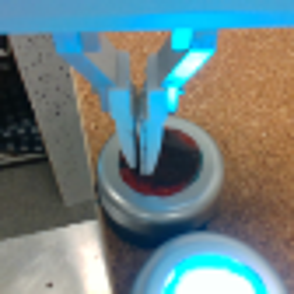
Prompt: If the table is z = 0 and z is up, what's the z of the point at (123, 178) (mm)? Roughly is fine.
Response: ~40 mm

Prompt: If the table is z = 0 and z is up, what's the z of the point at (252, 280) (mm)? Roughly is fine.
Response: ~42 mm

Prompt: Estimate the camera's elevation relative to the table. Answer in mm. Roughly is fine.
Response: ~195 mm

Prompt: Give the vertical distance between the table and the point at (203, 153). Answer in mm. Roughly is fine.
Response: ~38 mm

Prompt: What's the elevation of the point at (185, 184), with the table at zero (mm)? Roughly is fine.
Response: ~40 mm

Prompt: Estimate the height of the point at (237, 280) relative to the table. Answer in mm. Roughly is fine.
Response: ~43 mm

